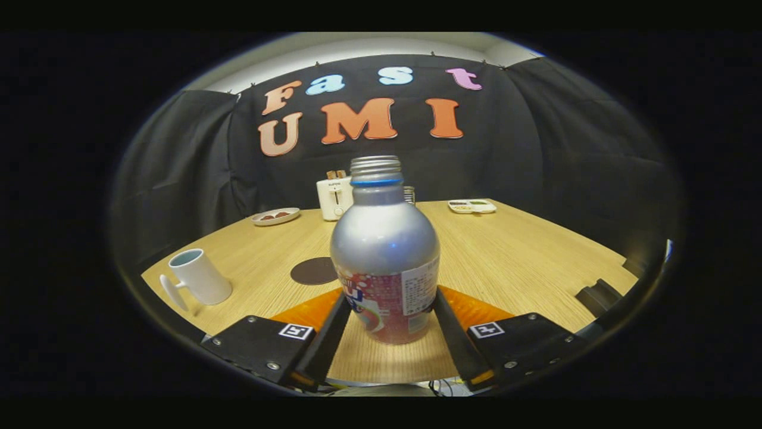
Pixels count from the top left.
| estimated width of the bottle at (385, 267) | 6.4 cm |
